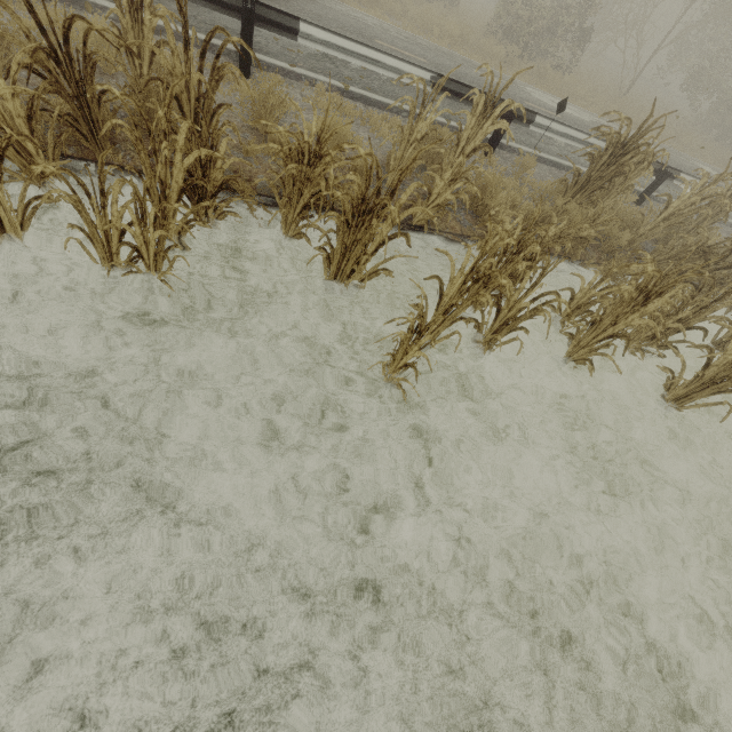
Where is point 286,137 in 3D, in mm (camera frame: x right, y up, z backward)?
(-718, 2061, -3307)

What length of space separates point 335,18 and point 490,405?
1084cm

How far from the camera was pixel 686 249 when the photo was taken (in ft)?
22.2

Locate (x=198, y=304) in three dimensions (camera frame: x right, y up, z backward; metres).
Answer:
(-1.73, 0.63, -3.79)

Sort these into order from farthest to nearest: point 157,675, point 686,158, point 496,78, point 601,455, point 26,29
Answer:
point 686,158, point 496,78, point 601,455, point 26,29, point 157,675

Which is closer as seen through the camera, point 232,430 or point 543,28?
point 232,430

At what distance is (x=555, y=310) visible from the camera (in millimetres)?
5504

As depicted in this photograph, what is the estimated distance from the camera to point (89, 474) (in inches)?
103

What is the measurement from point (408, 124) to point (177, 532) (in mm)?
5249

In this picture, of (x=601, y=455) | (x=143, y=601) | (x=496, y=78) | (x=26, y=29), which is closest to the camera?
(x=143, y=601)

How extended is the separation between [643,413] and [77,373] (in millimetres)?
6934

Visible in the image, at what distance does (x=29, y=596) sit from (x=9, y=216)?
9.42ft

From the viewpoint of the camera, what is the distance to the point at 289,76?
6.59 meters

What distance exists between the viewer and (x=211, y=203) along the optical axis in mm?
3619

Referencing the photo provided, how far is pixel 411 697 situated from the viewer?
2529mm

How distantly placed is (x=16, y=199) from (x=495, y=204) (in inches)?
240

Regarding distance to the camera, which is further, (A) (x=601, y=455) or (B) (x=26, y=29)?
(A) (x=601, y=455)

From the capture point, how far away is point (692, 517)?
14.8 feet

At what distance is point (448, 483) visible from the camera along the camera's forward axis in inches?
142

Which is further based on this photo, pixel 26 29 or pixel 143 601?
pixel 26 29

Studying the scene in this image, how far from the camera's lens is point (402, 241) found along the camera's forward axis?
5.45 meters

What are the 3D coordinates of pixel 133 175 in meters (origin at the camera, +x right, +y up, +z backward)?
(-2.63, 2.15, -4.13)
